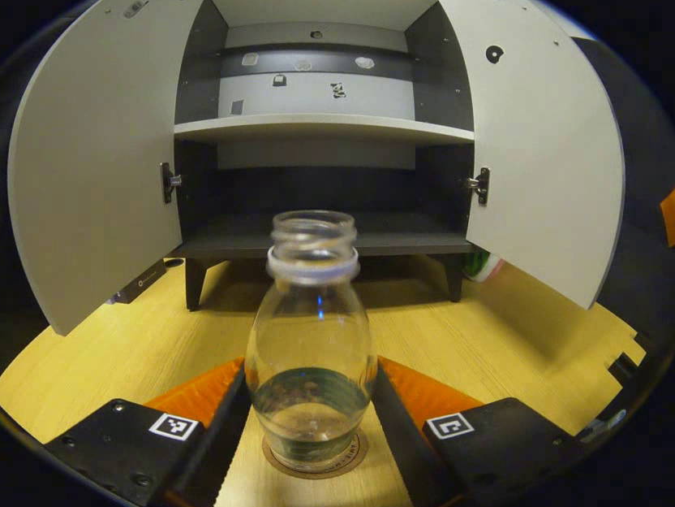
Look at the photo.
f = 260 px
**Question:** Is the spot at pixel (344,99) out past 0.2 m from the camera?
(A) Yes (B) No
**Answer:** A

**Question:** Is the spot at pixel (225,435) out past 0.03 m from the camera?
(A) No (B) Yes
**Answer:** B

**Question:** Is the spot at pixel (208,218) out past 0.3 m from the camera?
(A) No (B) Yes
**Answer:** B

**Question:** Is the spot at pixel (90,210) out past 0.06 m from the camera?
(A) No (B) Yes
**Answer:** B

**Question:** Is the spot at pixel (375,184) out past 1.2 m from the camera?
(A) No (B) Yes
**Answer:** A

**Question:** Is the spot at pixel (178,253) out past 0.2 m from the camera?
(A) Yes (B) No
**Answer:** A

